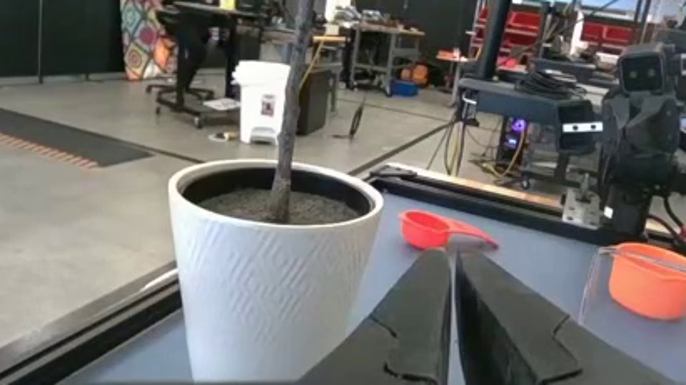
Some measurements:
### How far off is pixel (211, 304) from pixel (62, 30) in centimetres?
589 centimetres

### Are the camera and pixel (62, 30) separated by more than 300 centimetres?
yep

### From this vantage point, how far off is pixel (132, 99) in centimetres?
524 centimetres

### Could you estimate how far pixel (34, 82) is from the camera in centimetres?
538 centimetres

